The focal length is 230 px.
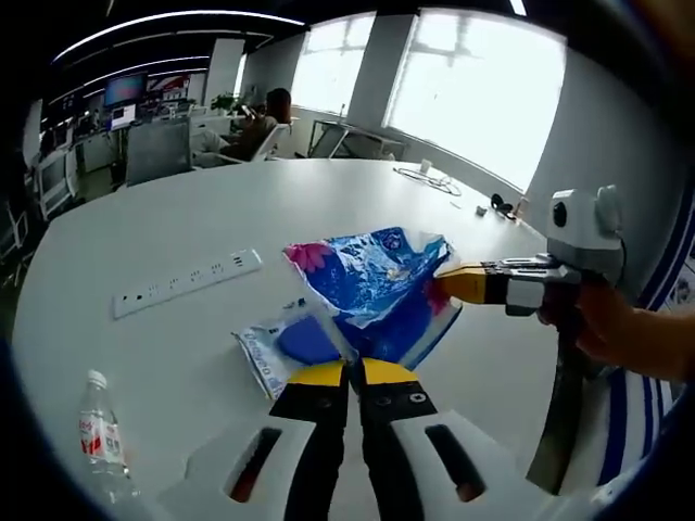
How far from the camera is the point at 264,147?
1.457 metres

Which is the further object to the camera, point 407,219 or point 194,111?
point 194,111

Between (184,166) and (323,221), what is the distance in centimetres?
119.8

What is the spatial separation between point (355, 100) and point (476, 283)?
3.180m

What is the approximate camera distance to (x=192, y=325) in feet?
0.841

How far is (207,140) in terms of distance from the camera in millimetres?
1496

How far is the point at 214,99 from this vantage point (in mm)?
2242

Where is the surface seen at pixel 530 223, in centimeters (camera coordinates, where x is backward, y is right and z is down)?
(-157.1, 156.3, -32.2)

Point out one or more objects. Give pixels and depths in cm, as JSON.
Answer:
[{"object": "blue bag", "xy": [375, 288], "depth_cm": 15.2}, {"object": "table", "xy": [163, 233], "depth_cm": 37.5}]

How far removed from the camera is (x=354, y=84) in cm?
243.4

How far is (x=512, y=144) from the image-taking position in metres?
1.546

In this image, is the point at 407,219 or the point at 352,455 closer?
the point at 352,455

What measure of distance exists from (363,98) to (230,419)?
3201mm

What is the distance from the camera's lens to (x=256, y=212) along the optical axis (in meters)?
0.527

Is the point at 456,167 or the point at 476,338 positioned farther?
the point at 456,167

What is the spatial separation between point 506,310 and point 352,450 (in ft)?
0.710

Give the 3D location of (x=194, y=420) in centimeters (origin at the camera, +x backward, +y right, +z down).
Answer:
(-16.0, -17.9, 18.1)

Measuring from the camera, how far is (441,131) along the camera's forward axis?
201.6 centimetres
